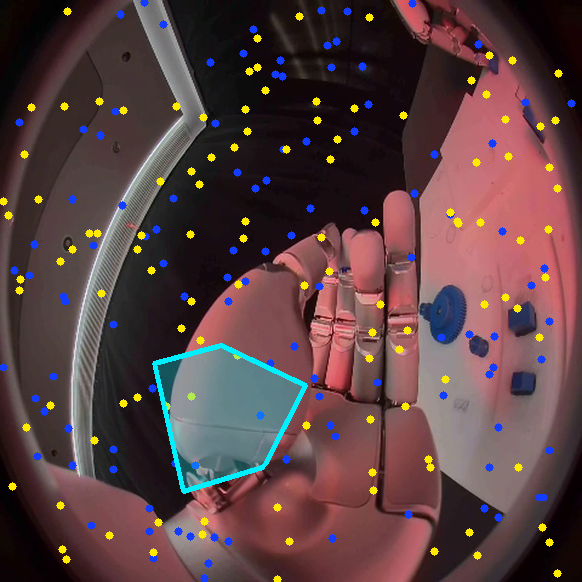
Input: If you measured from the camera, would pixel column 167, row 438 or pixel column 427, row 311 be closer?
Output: pixel column 427, row 311
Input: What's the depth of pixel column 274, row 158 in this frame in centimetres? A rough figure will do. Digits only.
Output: 80
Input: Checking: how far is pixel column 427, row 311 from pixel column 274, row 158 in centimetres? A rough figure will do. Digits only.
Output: 91
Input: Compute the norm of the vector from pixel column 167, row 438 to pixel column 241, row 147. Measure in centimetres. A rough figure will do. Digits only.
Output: 136
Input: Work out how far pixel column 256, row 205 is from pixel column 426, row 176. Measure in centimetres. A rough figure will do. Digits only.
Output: 67
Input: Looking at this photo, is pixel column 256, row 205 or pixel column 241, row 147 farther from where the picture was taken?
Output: pixel column 241, row 147
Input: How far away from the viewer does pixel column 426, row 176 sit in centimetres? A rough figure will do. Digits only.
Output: 26
